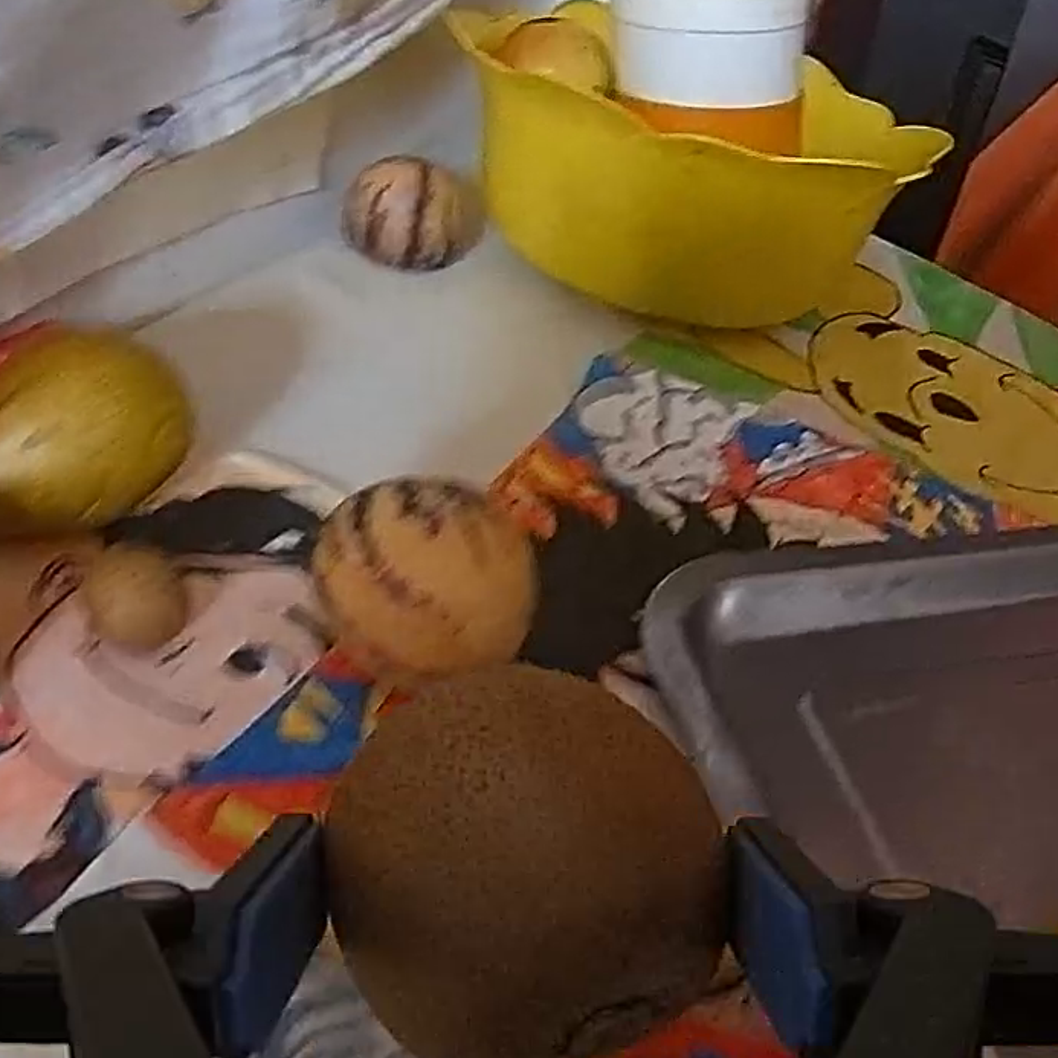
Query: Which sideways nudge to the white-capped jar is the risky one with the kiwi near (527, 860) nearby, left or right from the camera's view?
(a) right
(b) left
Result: (b)
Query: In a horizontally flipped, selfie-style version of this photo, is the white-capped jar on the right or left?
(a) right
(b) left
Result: (b)
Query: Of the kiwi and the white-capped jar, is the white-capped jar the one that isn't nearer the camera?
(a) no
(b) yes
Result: (b)
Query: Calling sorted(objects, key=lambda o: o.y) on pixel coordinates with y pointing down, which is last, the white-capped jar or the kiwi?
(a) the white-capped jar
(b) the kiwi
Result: (b)
